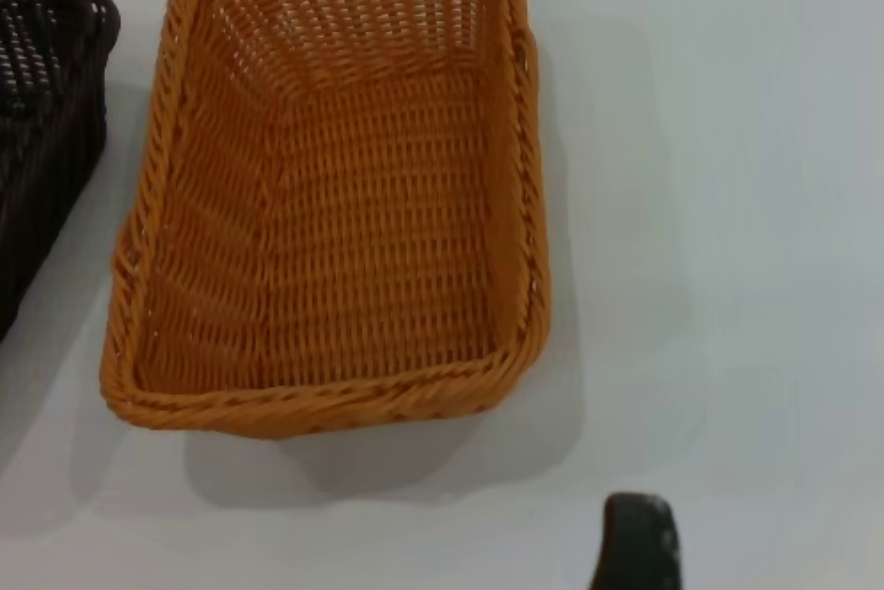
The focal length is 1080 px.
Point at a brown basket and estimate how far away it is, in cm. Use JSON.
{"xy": [327, 176], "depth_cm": 57.7}
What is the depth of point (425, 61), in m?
0.608
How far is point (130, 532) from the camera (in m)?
0.497
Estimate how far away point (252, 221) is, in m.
0.560
